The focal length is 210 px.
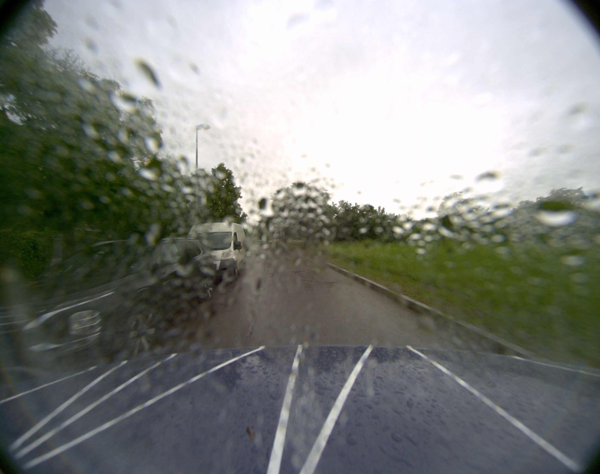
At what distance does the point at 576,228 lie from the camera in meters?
21.8

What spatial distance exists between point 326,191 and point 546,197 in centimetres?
2965

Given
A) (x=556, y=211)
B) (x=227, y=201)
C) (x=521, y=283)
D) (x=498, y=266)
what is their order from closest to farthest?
(x=521, y=283) < (x=498, y=266) < (x=227, y=201) < (x=556, y=211)

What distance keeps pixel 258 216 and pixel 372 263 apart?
40.6 metres

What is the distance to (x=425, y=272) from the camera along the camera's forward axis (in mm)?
7003

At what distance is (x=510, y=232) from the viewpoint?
23.3 metres

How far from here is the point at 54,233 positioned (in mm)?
4957

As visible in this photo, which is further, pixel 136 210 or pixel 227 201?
pixel 227 201

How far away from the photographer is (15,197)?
4.28 meters

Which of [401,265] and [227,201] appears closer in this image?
[401,265]

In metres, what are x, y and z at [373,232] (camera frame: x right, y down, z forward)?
(9.26, -0.85, 27.05)

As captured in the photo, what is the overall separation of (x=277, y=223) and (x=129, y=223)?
34.3m

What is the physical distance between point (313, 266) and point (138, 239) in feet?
43.3

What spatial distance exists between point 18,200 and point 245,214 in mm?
26000

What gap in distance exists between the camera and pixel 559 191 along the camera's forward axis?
25.5 meters

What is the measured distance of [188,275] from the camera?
14.8ft

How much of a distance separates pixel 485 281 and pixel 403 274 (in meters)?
2.20

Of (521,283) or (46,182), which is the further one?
(521,283)

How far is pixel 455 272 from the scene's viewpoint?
6.84 m

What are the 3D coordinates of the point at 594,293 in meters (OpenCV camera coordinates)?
(5.87, 1.07, 4.21)

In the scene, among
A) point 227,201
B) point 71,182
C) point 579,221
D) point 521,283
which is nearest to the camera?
point 71,182

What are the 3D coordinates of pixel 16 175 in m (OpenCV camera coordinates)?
(-4.21, -0.94, 3.12)

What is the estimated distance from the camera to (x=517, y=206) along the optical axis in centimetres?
2959
